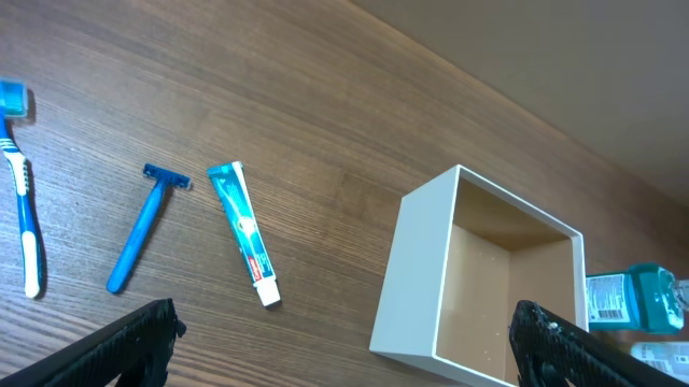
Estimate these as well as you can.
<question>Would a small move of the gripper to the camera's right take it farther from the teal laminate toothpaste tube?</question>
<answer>Yes</answer>
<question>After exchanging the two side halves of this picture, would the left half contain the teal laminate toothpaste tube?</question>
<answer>No</answer>
